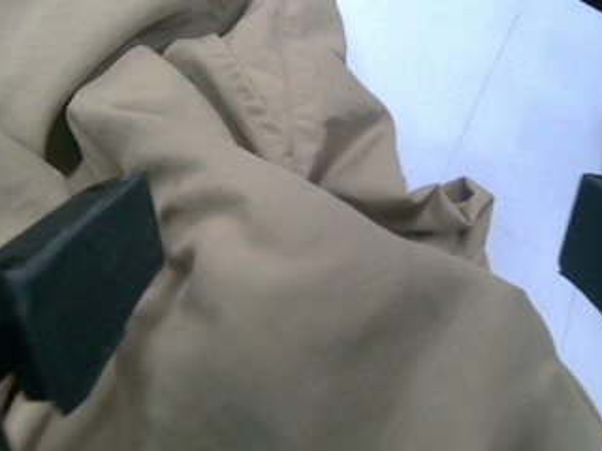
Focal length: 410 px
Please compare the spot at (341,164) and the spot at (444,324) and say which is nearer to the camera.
The spot at (444,324).
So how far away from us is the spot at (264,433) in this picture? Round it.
8 cm.
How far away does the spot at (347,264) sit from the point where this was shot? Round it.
9 cm.
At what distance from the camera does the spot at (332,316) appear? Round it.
9 cm.
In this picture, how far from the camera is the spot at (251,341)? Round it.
8 cm.
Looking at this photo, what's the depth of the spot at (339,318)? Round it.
9 cm.
